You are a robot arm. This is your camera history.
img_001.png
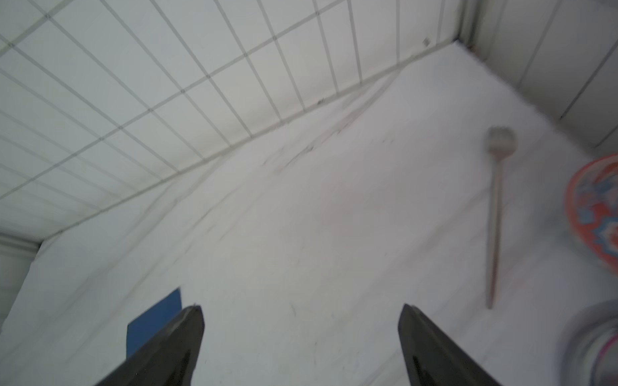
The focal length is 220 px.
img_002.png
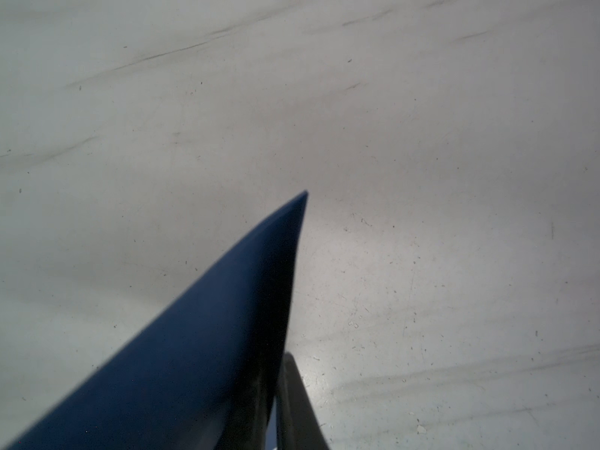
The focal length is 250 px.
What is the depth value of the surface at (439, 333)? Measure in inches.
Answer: 9 inches
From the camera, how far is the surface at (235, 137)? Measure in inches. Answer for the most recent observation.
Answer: 9 inches
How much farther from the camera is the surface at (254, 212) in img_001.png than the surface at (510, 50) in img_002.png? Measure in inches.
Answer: 6 inches
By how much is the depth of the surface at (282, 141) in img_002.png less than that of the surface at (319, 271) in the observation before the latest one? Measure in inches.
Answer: 4 inches
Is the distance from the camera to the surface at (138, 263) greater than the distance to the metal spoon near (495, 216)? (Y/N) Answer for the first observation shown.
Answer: Y
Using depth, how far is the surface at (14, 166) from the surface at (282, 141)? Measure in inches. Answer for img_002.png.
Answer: 9 inches
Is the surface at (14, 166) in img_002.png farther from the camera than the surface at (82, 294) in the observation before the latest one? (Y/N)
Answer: N
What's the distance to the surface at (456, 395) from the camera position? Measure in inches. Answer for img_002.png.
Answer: 9 inches
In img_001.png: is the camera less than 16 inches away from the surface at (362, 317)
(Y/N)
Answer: Y
